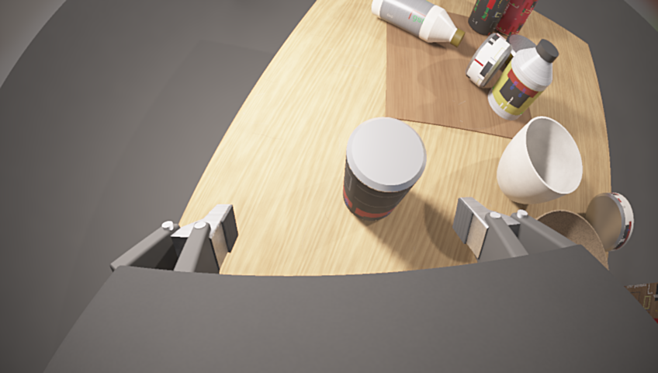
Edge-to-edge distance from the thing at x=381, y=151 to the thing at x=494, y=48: 19.2 cm
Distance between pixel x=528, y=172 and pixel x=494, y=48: 17.9 cm
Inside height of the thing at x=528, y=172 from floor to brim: 8.3 cm
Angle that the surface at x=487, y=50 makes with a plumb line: 51 deg
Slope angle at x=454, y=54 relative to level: 0 deg
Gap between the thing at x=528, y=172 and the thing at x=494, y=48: 9.1 cm
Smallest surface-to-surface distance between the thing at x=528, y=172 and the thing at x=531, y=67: 4.7 cm
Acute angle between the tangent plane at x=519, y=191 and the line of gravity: 8 deg
